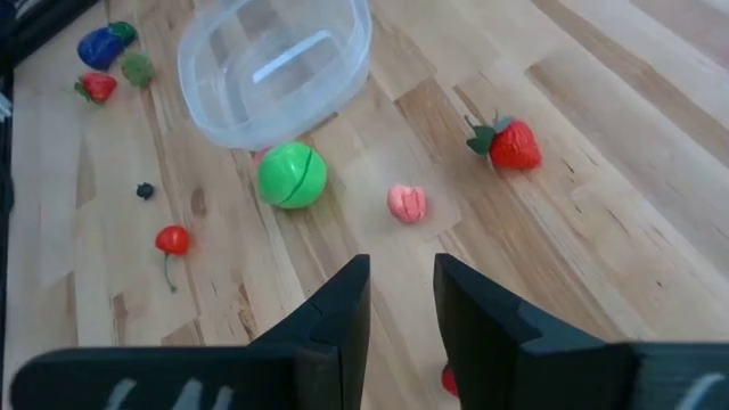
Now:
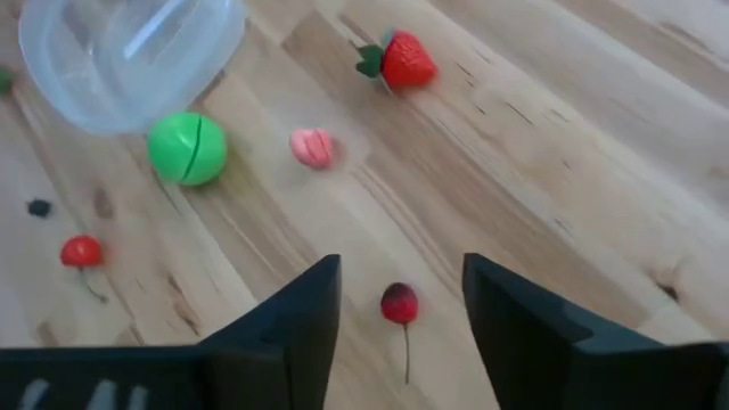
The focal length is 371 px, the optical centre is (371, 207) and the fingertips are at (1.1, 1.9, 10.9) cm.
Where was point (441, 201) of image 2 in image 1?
[520, 285]
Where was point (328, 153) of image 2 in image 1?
[421, 211]
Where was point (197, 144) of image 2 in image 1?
[304, 174]
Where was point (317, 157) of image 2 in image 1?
[409, 213]
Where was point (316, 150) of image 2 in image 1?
[410, 207]
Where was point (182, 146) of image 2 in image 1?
[290, 173]
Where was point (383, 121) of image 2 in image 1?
[478, 194]
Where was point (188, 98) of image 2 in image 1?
[299, 130]
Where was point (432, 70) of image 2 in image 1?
[538, 160]
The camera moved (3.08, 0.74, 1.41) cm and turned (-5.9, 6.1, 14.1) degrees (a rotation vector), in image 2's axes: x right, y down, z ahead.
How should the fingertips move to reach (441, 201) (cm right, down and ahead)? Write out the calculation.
Match in image 1: (520, 285)
Lens distortion: small
Without the rotation = (520, 285) rotated by (5.9, -6.1, -14.1) degrees = (484, 212)
Shift in x = 484 - 441 = 43 px
Pixels from centre = 484 - 371 = 113 px
Depth = (focal length * move right - pixels from centre * move ahead) / shift = (371 * 3.08 - 113 * 1.41) / 43 = (1142.68 - 159.33) / 43 = 983.35 / 43 = 22.9 cm
Right of the camera = (x - centre x) * depth / focal length = (441 - 371) * 22.9 / 371 = 4.3 cm
Down from the camera = (y - centre y) * depth / focal length = (201 - 207) * 22.9 / 371 = -0.4 cm
Offset = (right, down, depth) - fingertips = (4.3, -0.4, 22.9) - (1.1, 1.9, 10.9) = (3.2, -2.3, 12.0) cm
Between the fingers? no
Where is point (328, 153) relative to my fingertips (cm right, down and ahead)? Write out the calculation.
Match in image 1: (421, 211)
Lens distortion: small
Without the rotation = (421, 211) rotated by (5.9, -6.1, -14.1) degrees = (377, 166)
Shift in x = 377 - 328 = 49 px
Pixels from centre = 377 - 371 = 6 px
Depth = (focal length * move right - pixels from centre * move ahead) / shift = (371 * 3.08 - 6 * 1.41) / 49 = (1142.68 - 8.46) / 49 = 1134.22 / 49 = 23.1 cm
Right of the camera = (x - centre x) * depth / focal length = (328 - 371) * 23.1 / 371 = -2.7 cm
Down from the camera = (y - centre y) * depth / focal length = (153 - 207) * 23.1 / 371 = -3.4 cm
Offset = (right, down, depth) - fingertips = (-2.7, -3.4, 23.1) - (1.1, 1.9, 10.9) = (-3.8, -5.3, 12.2) cm
Between the fingers? no
